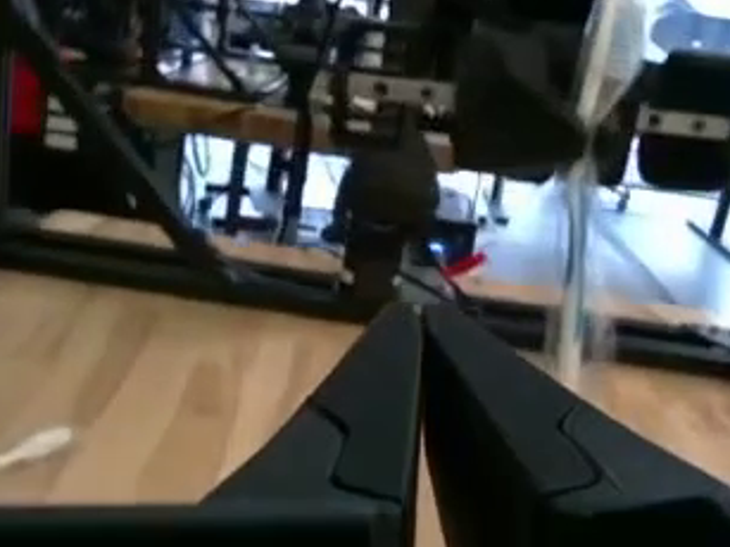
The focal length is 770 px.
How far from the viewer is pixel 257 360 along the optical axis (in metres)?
0.625

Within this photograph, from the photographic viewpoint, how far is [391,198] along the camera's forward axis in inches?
26.26

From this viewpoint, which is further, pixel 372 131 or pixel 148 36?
pixel 148 36

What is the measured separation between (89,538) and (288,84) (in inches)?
70.65

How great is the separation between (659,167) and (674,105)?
3.1 cm

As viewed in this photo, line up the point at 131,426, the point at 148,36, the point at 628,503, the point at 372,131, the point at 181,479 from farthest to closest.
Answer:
the point at 148,36 > the point at 131,426 > the point at 181,479 > the point at 372,131 > the point at 628,503

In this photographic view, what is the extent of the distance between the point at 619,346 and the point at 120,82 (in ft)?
4.547

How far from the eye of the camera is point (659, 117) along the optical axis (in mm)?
348

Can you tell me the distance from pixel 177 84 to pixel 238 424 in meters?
1.398

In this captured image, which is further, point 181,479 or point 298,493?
point 181,479

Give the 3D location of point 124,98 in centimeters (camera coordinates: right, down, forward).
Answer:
(-53.3, -38.9, 168.5)

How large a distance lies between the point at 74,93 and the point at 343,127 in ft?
1.296

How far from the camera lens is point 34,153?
178.3cm

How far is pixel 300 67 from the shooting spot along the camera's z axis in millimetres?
1733

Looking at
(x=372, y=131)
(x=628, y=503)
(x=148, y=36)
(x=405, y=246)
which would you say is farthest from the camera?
(x=148, y=36)

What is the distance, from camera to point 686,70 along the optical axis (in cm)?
33.8

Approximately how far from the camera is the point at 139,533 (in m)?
0.035

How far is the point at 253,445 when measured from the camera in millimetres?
513

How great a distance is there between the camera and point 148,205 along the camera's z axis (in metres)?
0.682

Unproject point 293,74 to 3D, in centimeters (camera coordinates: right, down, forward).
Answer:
(-16.3, -45.6, 173.9)

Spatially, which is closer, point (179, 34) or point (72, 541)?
point (72, 541)

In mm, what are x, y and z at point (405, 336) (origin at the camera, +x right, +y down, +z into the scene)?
(5, 7, 92)

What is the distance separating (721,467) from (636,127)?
341 millimetres
